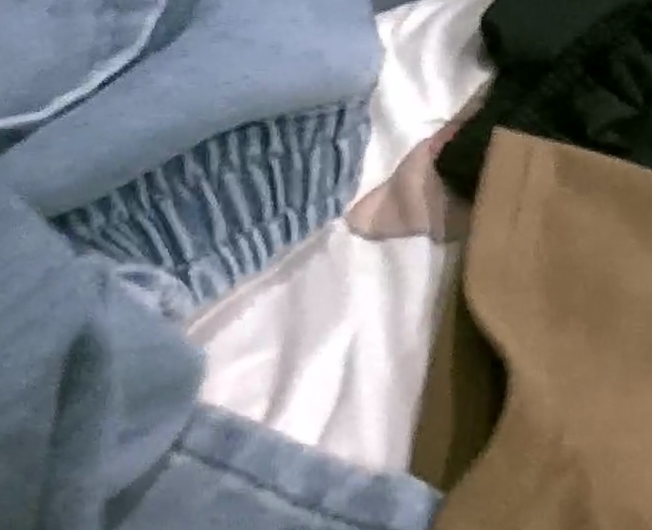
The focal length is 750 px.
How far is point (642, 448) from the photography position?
0.578ft

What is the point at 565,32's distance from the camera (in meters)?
0.25

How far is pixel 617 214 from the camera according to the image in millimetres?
218

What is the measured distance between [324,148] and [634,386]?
0.339 ft

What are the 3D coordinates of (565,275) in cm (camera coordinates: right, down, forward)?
(6.8, 0.2, 20.8)

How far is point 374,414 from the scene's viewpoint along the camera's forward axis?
0.612 ft

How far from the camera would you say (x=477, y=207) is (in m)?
0.22

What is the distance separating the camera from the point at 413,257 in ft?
0.73

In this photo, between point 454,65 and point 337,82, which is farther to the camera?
point 454,65

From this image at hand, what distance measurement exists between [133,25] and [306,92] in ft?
0.14

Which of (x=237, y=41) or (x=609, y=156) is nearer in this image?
(x=237, y=41)

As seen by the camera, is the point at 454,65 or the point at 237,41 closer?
the point at 237,41

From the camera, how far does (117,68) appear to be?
150 millimetres

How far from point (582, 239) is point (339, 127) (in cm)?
8.3

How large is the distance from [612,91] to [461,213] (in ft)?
0.23

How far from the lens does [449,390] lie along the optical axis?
0.19 m

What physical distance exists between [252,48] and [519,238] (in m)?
0.10

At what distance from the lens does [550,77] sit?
249 millimetres

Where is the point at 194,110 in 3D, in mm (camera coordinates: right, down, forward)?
(-28, -33, 154)

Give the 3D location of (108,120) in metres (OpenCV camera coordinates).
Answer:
(-0.044, -0.030, 0.146)

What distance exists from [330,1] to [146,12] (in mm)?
45
